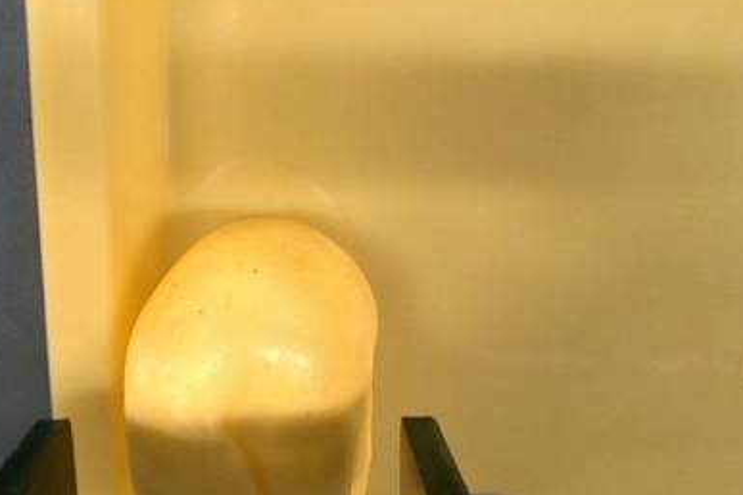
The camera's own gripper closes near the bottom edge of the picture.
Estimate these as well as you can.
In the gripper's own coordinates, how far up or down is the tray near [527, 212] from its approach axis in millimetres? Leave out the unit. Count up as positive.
57

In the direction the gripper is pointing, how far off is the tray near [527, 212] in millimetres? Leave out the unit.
29

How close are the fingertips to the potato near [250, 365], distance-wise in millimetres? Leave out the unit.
36

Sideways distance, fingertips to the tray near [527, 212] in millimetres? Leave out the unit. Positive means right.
71

